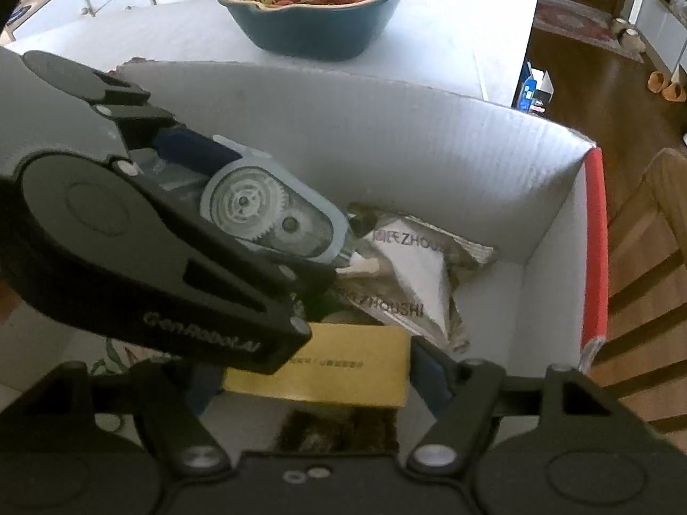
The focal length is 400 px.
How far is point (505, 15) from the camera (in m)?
0.944
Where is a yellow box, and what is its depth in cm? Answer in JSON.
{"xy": [328, 365], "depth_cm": 12.3}
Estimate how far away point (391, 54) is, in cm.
36.6
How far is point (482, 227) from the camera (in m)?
0.211
